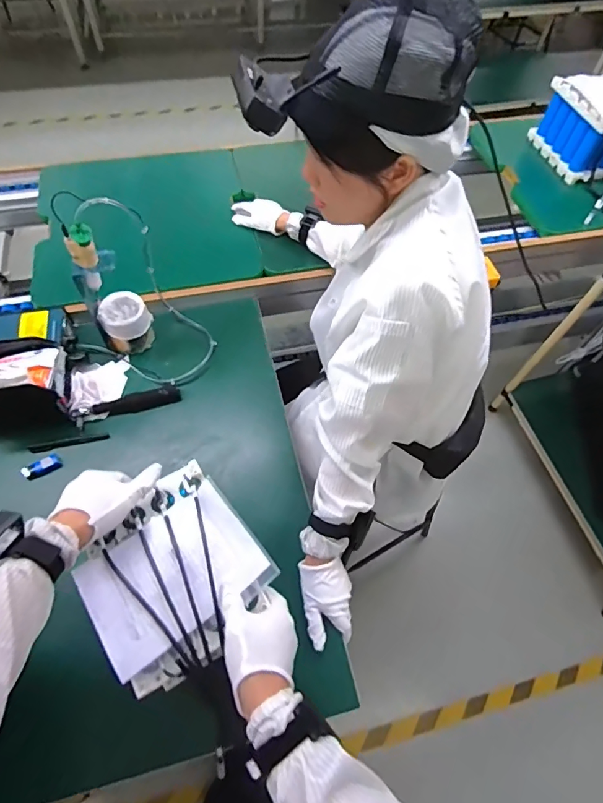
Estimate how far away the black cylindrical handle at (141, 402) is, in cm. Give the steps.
Endpoints: (92, 414), (180, 391)
Real size ≈ 18.1 cm
Size in pixels = √((180 − 92)² + (414 − 391)²) = 91 px
Focal length ≈ 440 px
Depth = focal length × real size / size in pixels = 440 × 18.1 / 91 = 87.5 cm
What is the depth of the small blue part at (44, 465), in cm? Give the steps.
Endpoints: (23, 476), (61, 458)
Real size ≈ 7.6 cm
Size in pixels = √((61 − 23)² + (476 − 458)²) = 42 px
Depth = focal length × real size / size in pixels = 440 × 7.6 / 42 = 79.6 cm
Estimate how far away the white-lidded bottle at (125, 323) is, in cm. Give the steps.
Endpoints: (125, 291), (125, 355)
Real size ≈ 13.6 cm
Size in pixels = 355 − 291 = 64 px
Depth = focal length × real size / size in pixels = 440 × 13.6 / 64 = 93.5 cm
